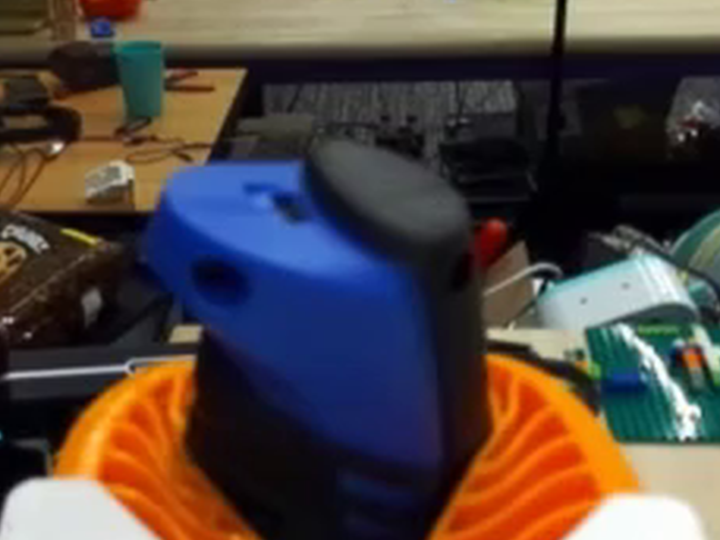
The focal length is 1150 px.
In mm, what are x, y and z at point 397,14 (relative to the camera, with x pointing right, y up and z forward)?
(76, 529, 2414)

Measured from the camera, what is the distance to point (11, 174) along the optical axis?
5.187 feet

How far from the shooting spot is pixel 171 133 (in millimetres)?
1722

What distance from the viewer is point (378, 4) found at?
2.50 m

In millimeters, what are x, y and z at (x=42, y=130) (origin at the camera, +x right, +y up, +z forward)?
(-473, 208, 1709)

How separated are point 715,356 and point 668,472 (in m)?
0.16

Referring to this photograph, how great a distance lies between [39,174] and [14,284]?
706 millimetres

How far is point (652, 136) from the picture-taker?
272.3 centimetres

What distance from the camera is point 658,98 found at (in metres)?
2.73

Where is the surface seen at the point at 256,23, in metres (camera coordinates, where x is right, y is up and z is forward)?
(-0.215, 0.507, 2.388)

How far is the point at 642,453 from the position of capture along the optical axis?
0.76 meters

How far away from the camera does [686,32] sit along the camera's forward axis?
224.3 cm

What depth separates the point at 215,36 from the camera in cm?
229.3

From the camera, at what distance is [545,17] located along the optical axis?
2.36 meters
